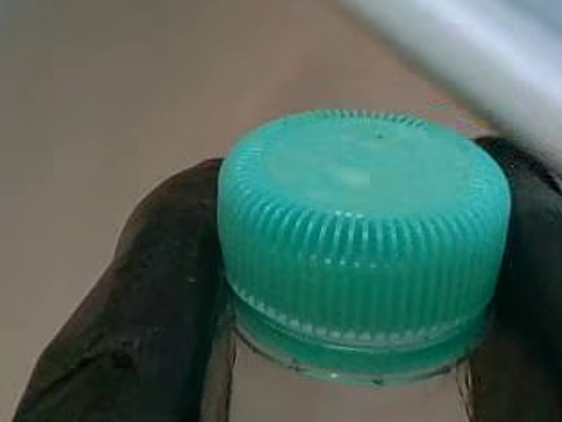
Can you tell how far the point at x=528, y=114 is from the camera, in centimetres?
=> About 7.3 cm
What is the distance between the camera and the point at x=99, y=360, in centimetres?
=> About 6.2 cm
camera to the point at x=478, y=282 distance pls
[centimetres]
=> About 7.1 cm
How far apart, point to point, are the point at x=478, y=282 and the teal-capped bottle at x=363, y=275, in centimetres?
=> About 1.3 cm
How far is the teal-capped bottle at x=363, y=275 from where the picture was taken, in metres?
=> About 0.067 m
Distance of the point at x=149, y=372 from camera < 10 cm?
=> Yes
